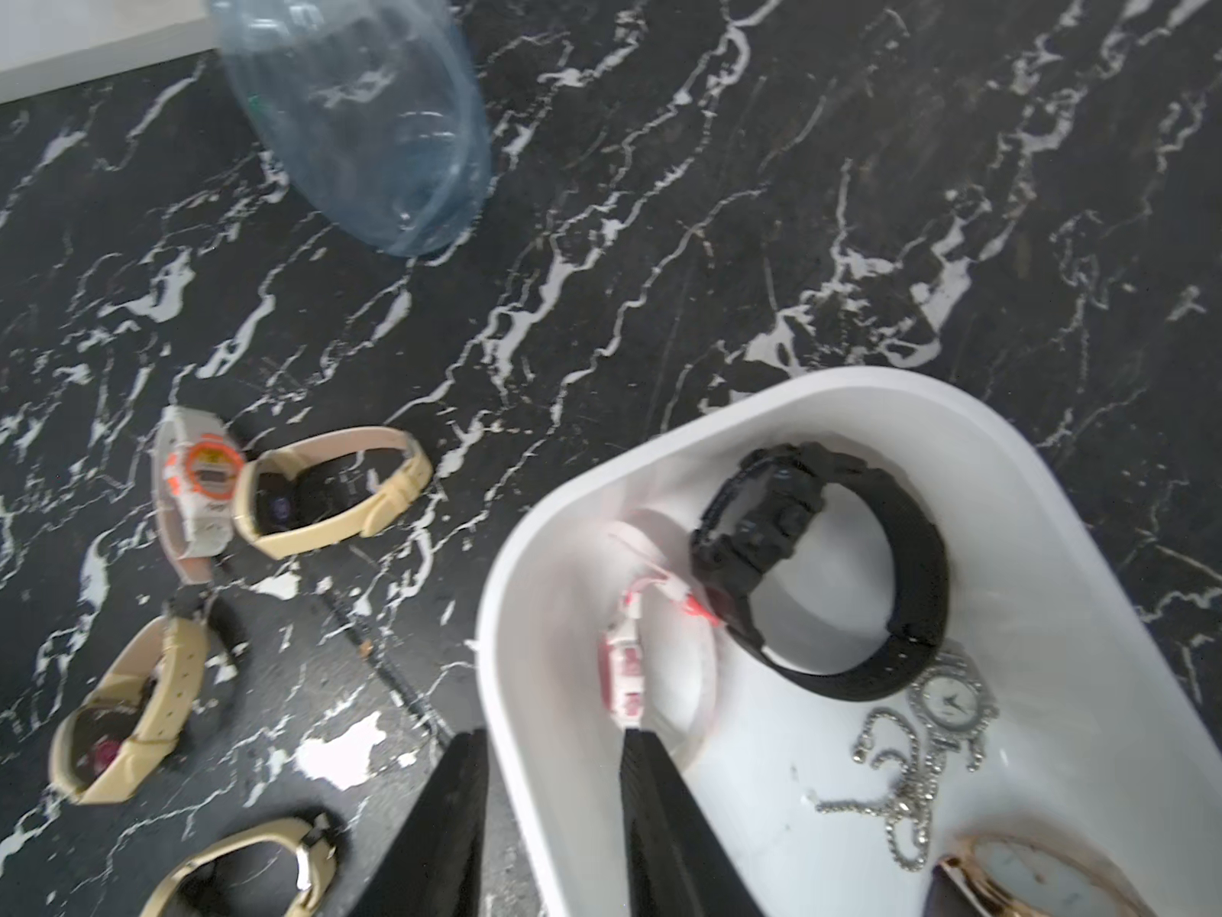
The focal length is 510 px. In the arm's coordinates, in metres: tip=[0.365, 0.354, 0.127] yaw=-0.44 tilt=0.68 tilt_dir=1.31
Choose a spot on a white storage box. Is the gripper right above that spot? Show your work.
White storage box: at (1104, 772)
Going straight down, the gripper lands at: (597, 666)
Gap right in the image ≈ 0.159 m
Gap up in the image ≈ -0.025 m
Image right, in the arm's axes = (cos(yaw), sin(yaw)) = (cos(-0.44), sin(-0.44)) = (0.905, -0.426)
Image up, in the arm's axes = (-sin(yaw), cos(yaw)) = (0.426, 0.905)
Move = gap right × image right + gap up × image up = 0.159 × (0.905, -0.426) + (-0.025) × (0.426, 0.905) = (0.133, -0.090) m
New position = tip + move = (0.365, 0.354) + (0.133, -0.090) = (0.498, 0.264) m
Length of the move = √(0.133² + (-0.090)²) = 0.161 m
Lined up (within 0.02 m)? 0.161 ≥ 0.02, so no
